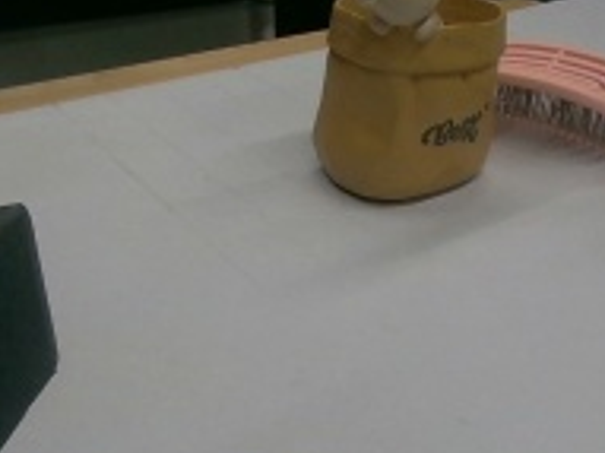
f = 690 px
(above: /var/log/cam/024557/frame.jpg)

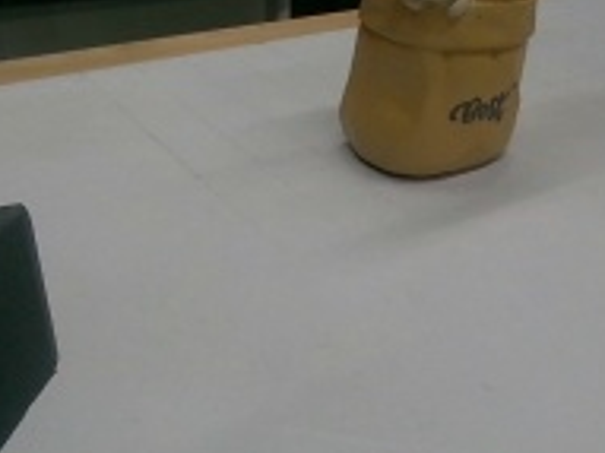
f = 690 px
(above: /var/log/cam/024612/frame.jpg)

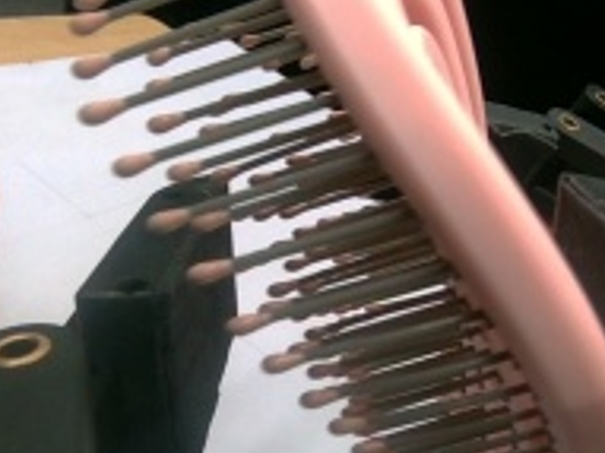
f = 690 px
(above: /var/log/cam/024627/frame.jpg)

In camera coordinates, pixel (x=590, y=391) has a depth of 6.7 centimeters.
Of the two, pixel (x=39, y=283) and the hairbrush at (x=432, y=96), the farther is pixel (x=39, y=283).
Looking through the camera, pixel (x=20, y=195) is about 37.3 centimeters away.
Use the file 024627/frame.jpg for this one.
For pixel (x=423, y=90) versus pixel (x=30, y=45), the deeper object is pixel (x=30, y=45).
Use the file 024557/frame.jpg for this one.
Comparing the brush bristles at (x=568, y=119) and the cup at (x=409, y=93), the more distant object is the brush bristles.
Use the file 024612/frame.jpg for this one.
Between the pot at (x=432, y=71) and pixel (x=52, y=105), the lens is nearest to the pot at (x=432, y=71).
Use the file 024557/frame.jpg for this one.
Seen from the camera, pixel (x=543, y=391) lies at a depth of 20.9 centimeters.
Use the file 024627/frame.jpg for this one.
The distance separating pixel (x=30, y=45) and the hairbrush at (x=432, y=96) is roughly 52.7 centimeters.
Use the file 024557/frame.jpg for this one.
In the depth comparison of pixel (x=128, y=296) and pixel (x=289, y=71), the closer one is pixel (x=128, y=296).
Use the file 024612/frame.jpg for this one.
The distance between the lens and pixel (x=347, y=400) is 19.9 centimeters.
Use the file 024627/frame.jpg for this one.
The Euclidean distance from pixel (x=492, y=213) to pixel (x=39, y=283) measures 29.6 centimeters.
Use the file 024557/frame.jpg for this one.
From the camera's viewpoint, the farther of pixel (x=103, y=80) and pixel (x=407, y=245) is pixel (x=103, y=80).
